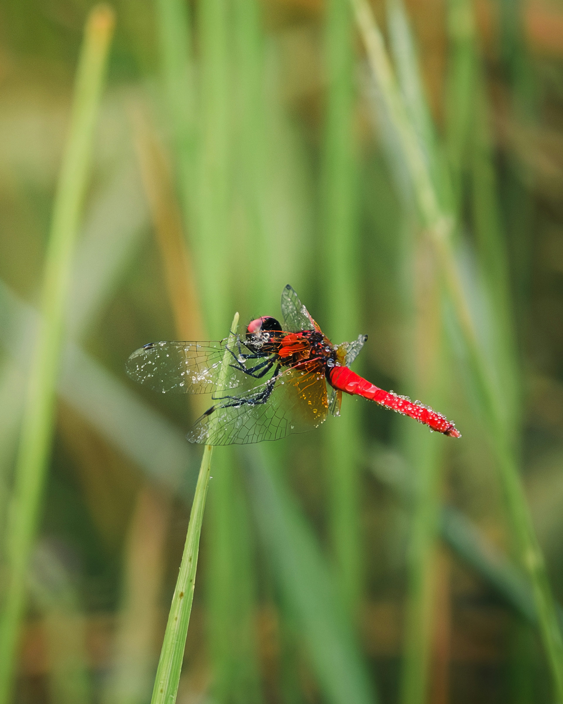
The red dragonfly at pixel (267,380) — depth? 6.8 cm
